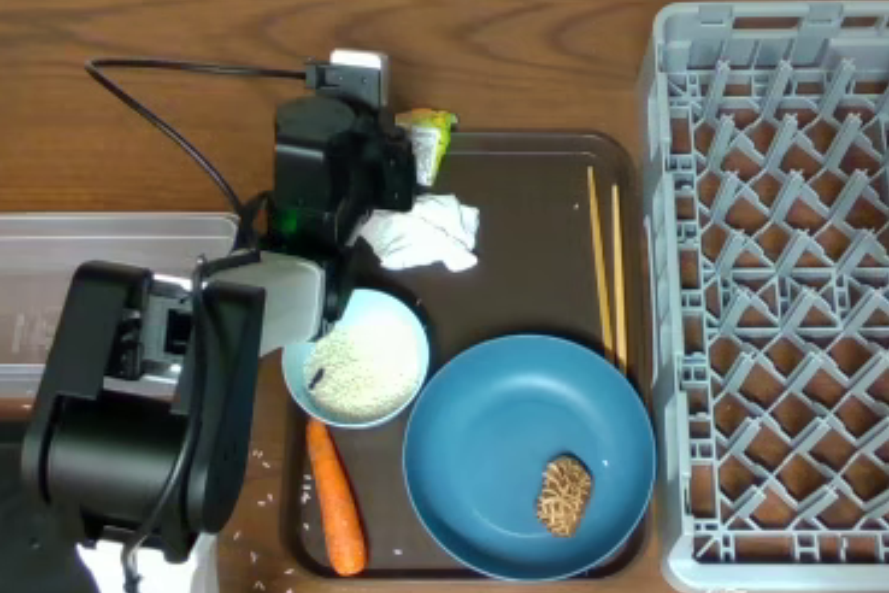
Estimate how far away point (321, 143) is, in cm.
74.6
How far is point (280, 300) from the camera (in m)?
0.679
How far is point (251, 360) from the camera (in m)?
0.565
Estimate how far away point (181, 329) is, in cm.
57.1
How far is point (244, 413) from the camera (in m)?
0.567
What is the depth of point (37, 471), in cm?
52.5
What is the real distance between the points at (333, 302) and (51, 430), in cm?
26.5
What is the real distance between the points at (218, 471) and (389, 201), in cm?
41.3
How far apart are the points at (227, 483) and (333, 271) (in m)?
0.253
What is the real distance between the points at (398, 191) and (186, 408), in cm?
40.6
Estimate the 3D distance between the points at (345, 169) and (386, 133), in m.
0.102
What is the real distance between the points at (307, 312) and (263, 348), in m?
0.072
